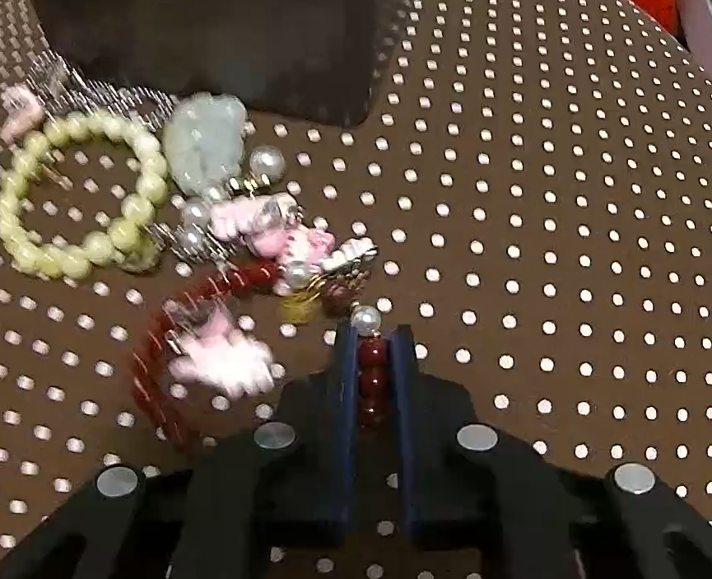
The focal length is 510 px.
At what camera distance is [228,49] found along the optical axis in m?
0.151

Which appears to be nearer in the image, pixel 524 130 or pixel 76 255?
pixel 76 255

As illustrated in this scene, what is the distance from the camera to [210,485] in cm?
6.8

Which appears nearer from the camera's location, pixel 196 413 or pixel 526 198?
pixel 196 413

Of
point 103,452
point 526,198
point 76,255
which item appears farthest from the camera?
point 526,198

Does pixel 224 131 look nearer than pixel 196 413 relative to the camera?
No

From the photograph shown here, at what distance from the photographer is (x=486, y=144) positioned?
0.558ft

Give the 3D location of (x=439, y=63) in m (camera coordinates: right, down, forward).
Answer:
(0.034, -0.091, 0.190)

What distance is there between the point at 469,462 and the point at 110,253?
119 millimetres

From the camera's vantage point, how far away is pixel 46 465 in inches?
4.52

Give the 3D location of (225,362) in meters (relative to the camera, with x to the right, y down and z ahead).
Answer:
(-0.033, 0.019, 0.127)

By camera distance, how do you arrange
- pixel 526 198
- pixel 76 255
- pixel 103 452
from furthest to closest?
pixel 526 198
pixel 76 255
pixel 103 452

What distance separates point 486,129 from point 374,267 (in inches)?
2.81

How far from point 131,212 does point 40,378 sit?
0.192ft

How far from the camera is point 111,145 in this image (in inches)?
6.55

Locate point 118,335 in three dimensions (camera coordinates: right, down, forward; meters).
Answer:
(-0.068, 0.015, 0.135)

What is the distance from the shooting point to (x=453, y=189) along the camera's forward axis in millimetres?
161

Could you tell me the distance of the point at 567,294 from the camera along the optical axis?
0.144 m

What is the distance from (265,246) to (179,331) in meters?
0.034

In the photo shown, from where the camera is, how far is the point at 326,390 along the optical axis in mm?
93

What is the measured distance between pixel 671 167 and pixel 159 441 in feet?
0.662

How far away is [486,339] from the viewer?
0.451 feet

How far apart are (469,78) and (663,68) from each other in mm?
108
